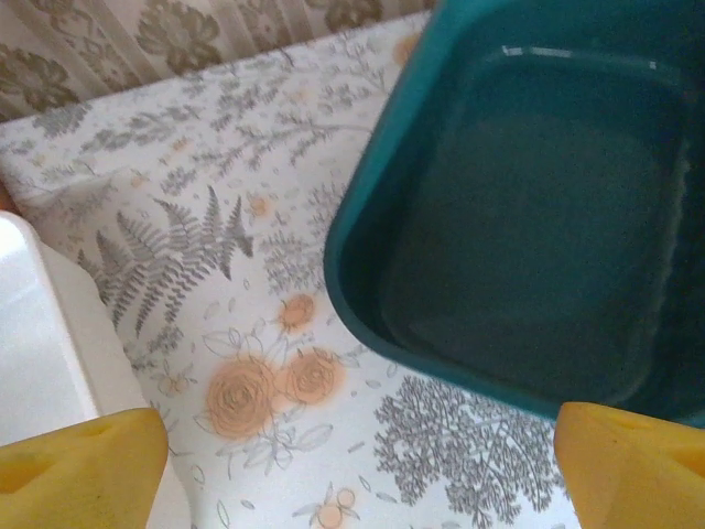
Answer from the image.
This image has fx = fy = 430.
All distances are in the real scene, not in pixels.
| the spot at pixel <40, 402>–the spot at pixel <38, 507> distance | 25.3cm |
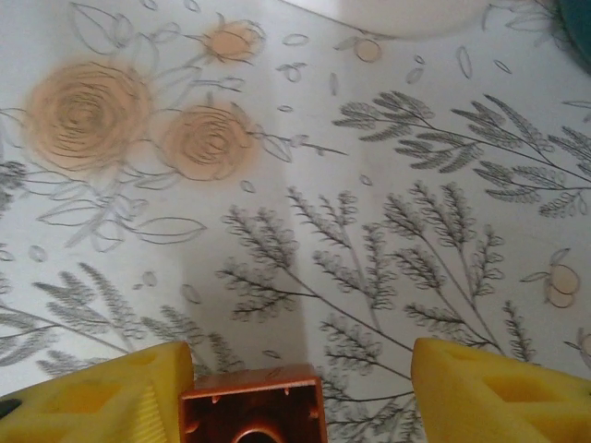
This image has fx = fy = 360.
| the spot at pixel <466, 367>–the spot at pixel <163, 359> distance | 6.4cm |
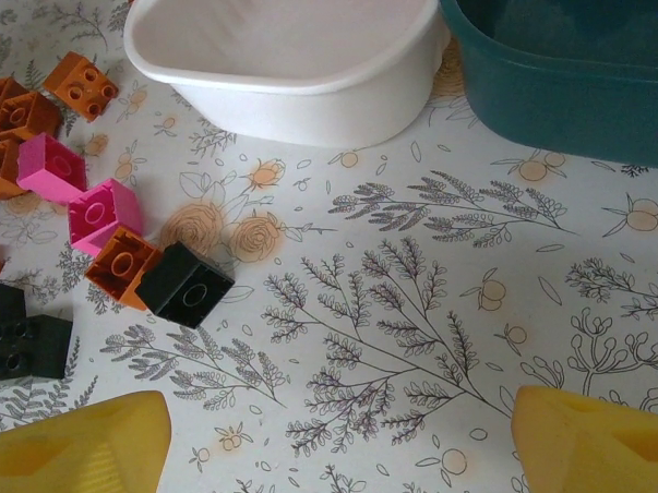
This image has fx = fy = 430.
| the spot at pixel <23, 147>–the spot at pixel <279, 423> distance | 23.2cm |
